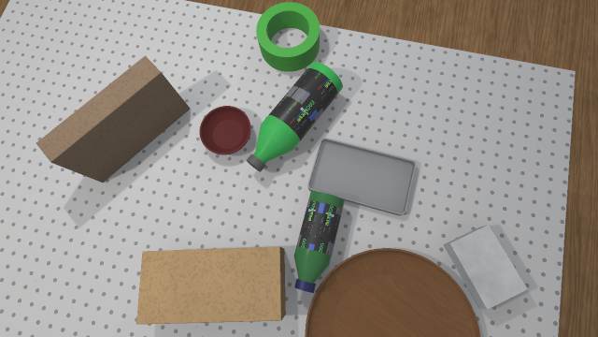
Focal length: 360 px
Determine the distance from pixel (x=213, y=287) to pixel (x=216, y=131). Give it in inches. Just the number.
10.5
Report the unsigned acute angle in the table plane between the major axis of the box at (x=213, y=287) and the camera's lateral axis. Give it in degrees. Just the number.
2
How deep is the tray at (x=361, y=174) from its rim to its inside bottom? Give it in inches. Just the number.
0.5
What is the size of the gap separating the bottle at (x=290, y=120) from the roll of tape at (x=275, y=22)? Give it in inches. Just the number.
0.9
